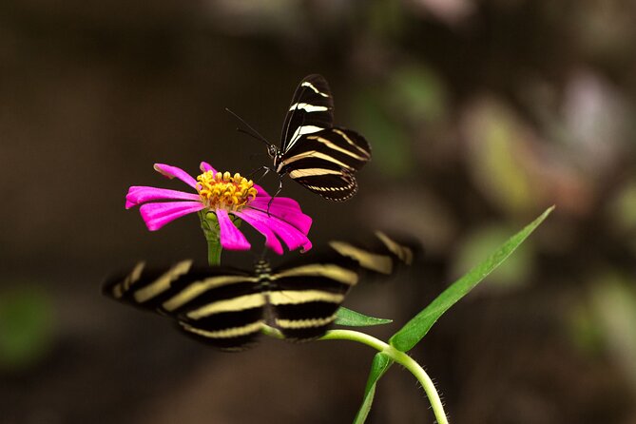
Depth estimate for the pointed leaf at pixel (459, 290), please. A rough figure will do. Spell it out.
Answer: three hundred thirty-one millimetres
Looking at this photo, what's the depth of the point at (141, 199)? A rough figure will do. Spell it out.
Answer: three hundred twenty-six millimetres
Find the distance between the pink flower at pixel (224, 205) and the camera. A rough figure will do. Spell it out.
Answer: three hundred forty-eight millimetres
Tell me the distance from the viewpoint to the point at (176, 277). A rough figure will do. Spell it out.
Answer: two hundred seventy-four millimetres
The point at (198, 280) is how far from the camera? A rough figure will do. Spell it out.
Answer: two hundred seventy-seven millimetres
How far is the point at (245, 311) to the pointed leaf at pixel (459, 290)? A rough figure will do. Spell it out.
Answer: seventy-one millimetres
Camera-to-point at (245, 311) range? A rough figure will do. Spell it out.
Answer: two hundred eighty-six millimetres
